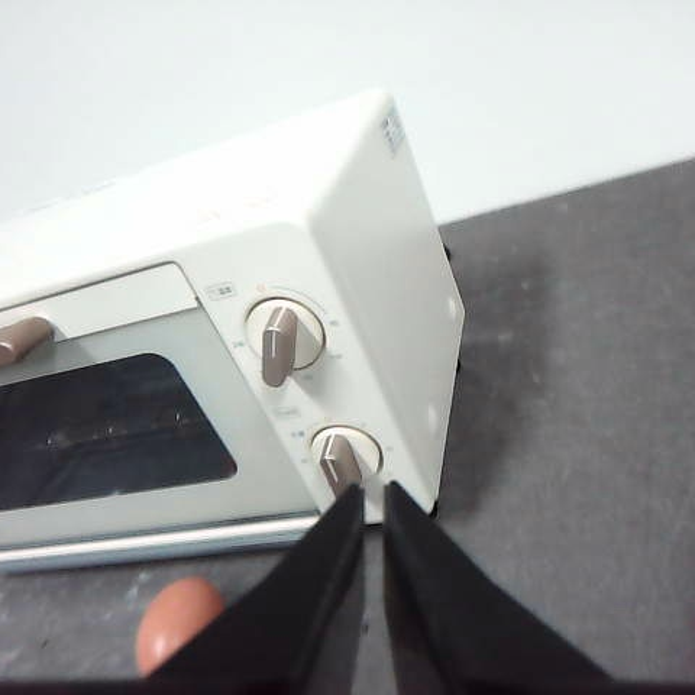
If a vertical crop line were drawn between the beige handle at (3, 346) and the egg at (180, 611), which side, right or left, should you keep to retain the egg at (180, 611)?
Right.

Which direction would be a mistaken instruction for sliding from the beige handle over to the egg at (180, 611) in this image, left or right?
Left.

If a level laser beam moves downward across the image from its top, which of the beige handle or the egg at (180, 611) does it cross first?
The beige handle.

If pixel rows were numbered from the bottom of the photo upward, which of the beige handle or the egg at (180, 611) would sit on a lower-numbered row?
The egg.

